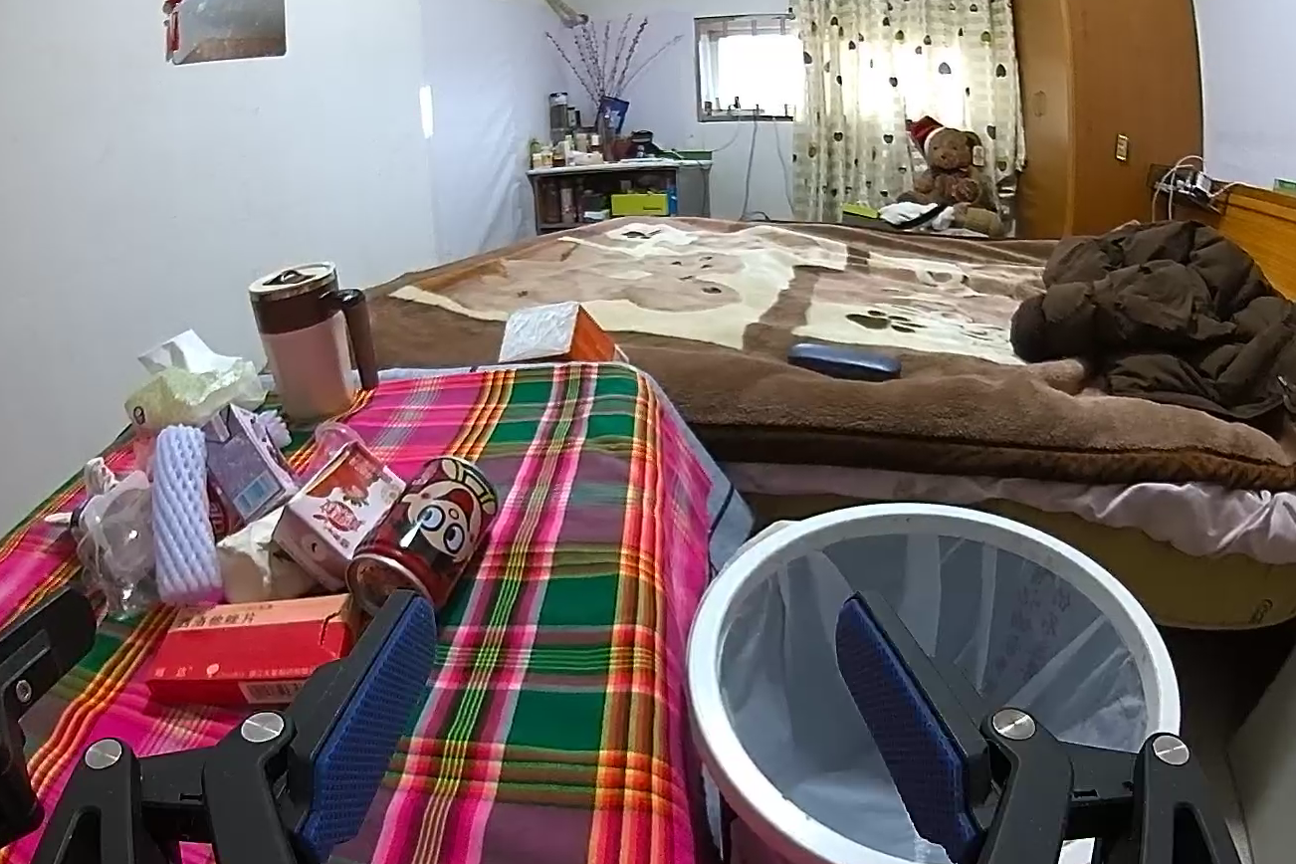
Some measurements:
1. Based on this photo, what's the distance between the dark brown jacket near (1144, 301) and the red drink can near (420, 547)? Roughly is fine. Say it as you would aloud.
Eight hundred eighty-two millimetres
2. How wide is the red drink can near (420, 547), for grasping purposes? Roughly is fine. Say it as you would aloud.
Forty-five millimetres
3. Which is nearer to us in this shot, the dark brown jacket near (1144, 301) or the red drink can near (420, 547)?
The red drink can
